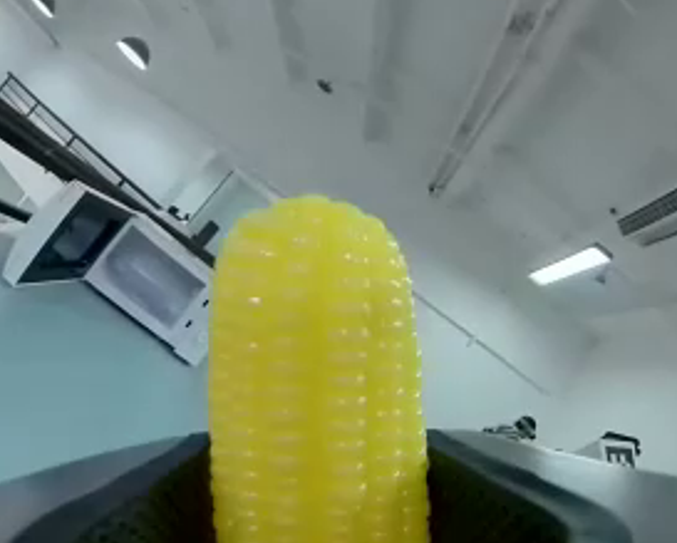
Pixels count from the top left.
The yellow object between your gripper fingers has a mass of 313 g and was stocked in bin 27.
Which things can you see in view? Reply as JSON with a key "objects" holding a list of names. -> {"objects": ["corn cob", "microwave", "ceiling lights", "ceiling vent", "railing", "gripper fingers"]}
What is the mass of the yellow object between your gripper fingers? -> The yellow object has a mass of 313 g.
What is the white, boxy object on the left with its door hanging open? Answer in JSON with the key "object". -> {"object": "microwave"}
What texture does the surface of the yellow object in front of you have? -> It is covered in rows of small, shiny, rounded bumps.
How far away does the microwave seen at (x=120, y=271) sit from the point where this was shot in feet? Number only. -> 3.2
